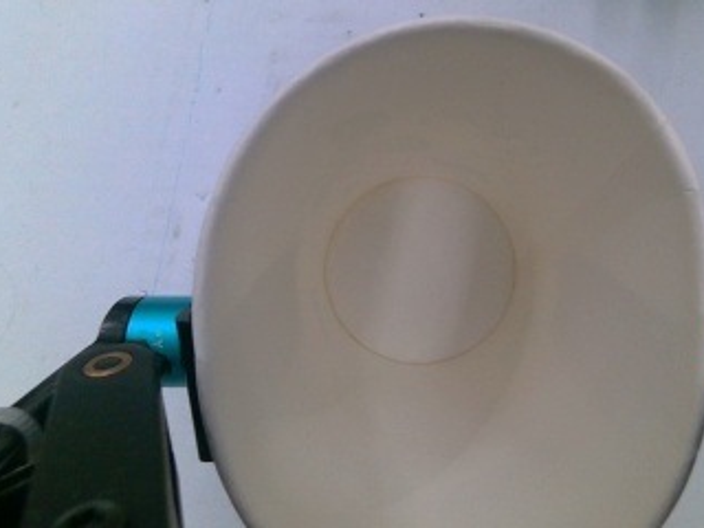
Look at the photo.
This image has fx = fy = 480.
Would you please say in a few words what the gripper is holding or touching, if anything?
A white paper cup
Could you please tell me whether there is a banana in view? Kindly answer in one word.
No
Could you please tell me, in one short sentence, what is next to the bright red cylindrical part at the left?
The cylindrical part at the left is actually teal blue, not red, and it is next to a black arm.
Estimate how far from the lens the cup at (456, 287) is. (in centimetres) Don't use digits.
eleven centimetres
